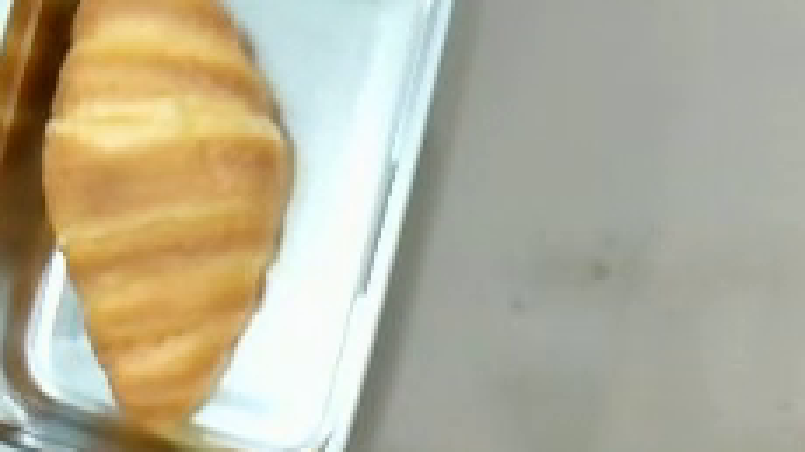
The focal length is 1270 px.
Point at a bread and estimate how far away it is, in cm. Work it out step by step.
Pixel: (169, 148)
Endpoints: (43, 159), (282, 214)
Size in pixels = √((282 − 43)² + (214 − 159)²) = 245 px
True size ≈ 7.1 cm
Depth = focal length × true size ÷ size in pixels = 1270 × 7.1 ÷ 245 = 36.8 cm
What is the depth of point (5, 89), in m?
0.364
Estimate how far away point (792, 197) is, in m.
0.356
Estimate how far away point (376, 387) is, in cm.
38.2
